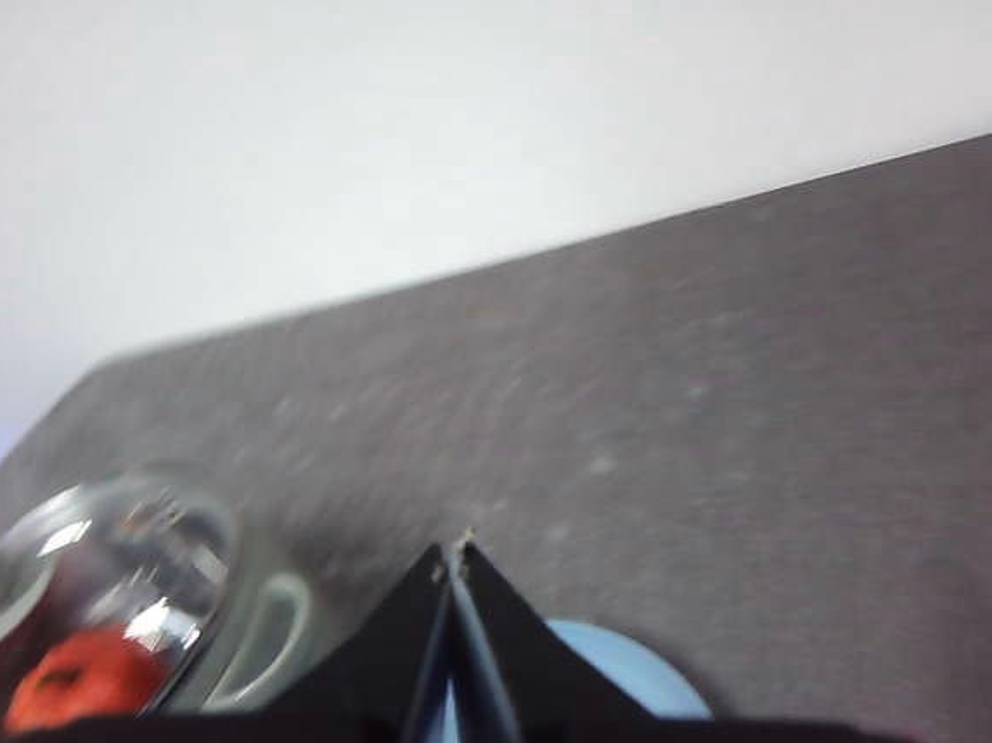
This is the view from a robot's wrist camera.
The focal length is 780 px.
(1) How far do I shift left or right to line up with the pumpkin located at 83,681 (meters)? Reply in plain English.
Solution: Measured sideways from the fingers, the position of the pumpkin located at 83,681 is 0.186 m to the left.
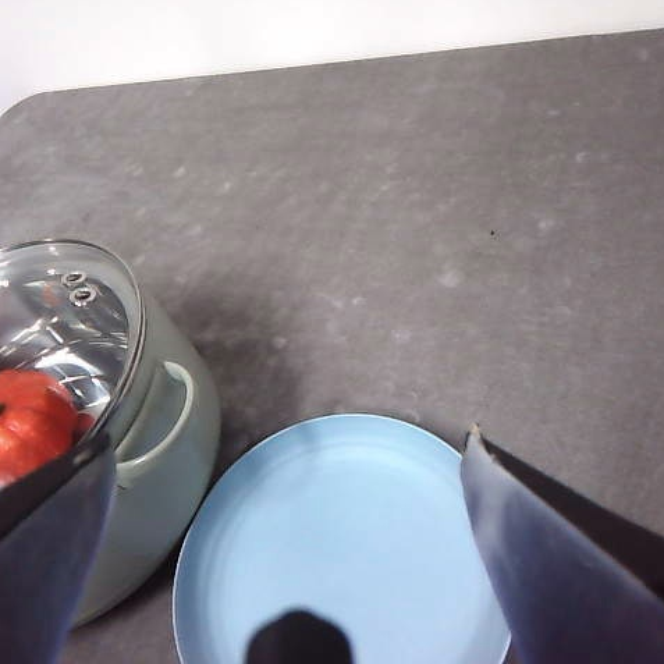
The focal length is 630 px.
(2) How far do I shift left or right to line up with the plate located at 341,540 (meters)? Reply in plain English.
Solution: Measured sideways from the fingers, the position of the plate located at 341,540 is 0.033 m to the right.
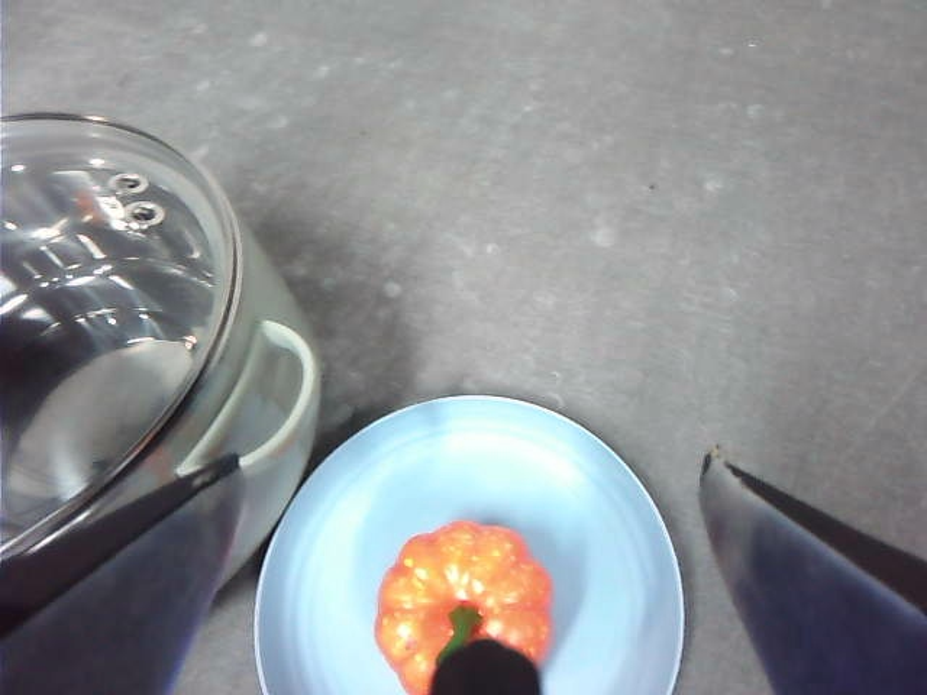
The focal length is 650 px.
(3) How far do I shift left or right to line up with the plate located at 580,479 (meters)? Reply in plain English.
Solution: Measured sideways from the fingers, the position of the plate located at 580,479 is 0.056 m to the right.
